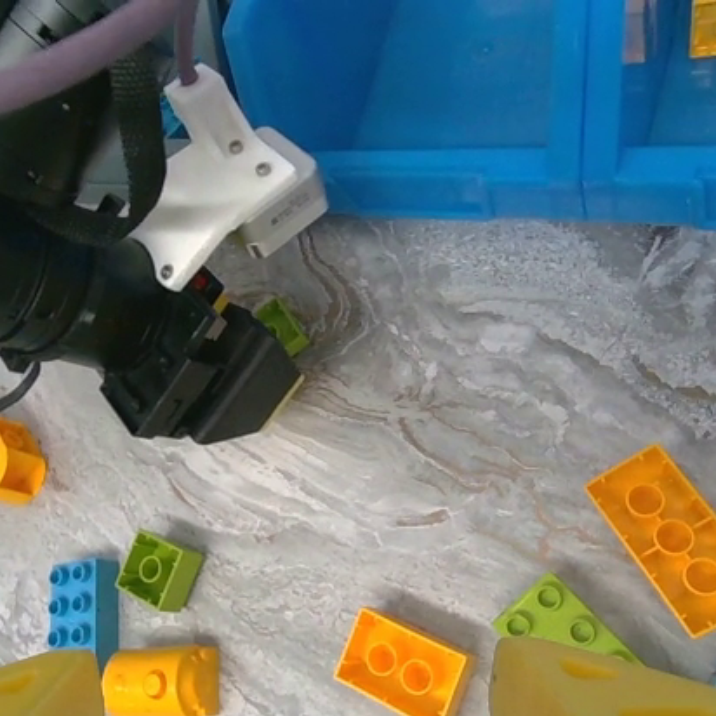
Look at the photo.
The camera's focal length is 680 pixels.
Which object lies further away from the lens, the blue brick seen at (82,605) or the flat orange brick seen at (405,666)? blue brick
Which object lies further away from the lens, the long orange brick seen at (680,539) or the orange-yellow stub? orange-yellow stub
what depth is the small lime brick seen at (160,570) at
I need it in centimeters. 33.7
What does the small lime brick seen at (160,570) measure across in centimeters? 3.8
